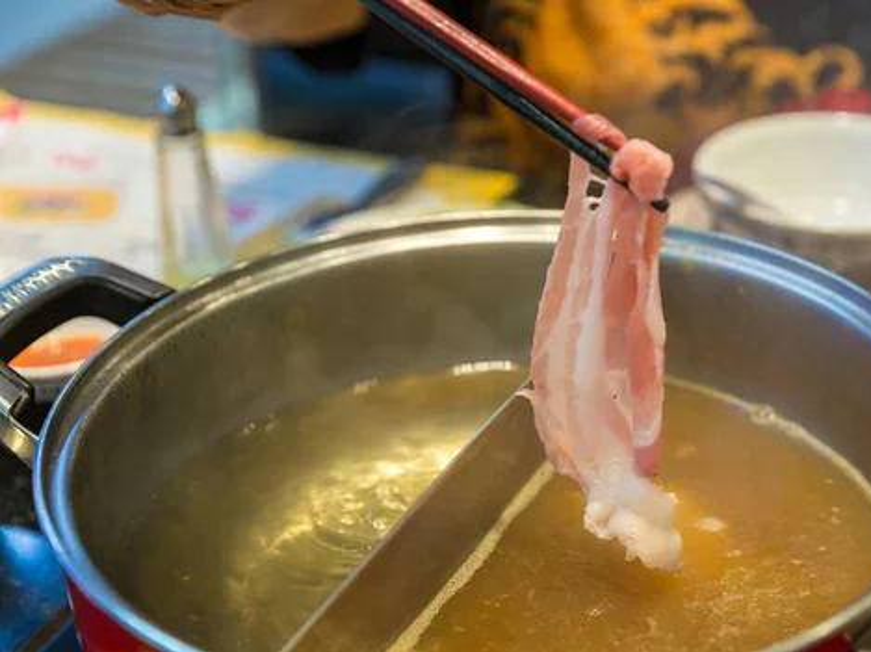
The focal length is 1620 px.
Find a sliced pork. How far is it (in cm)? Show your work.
Position in the image: (610, 350)
Endpoints: (598, 119), (628, 558)
Apparent size = √((628 − 598)² + (558 − 119)²) = 440 px
Physical size ≈ 13.9 cm
Depth = focal length × physical size ÷ apparent size = 1620 × 13.9 ÷ 440 = 51.2 cm
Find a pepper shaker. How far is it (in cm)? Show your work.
Position in the image: (188, 194)
Endpoints: (173, 86), (197, 277)
Apparent size = √((197 − 173)² + (277 − 86)²) = 193 px
Physical size ≈ 8.4 cm
Depth = focal length × physical size ÷ apparent size = 1620 × 8.4 ÷ 193 = 70.5 cm
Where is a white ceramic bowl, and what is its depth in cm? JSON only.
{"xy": [842, 192], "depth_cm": 75.4}
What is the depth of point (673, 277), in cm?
58.4
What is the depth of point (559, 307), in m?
0.524
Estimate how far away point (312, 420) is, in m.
0.595
